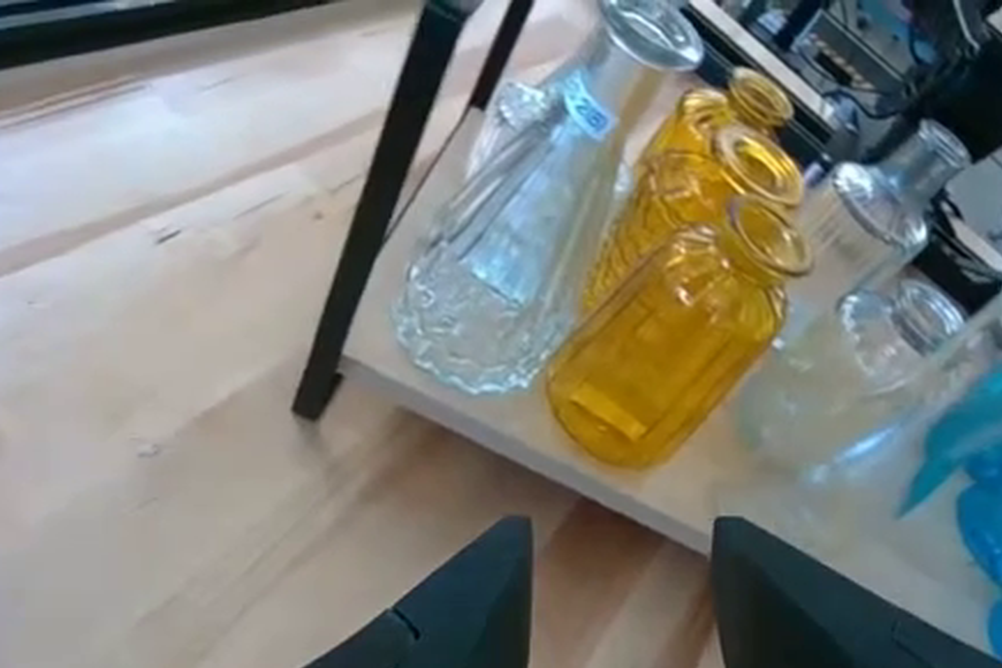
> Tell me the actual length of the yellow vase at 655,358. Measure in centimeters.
about 11.6 centimeters
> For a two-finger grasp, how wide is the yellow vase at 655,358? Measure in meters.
about 0.056 meters
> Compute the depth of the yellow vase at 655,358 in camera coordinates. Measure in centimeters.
about 27.7 centimeters
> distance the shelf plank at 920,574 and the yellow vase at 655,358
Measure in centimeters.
about 19.9 centimeters
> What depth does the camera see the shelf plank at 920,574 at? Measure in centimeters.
about 37.1 centimeters
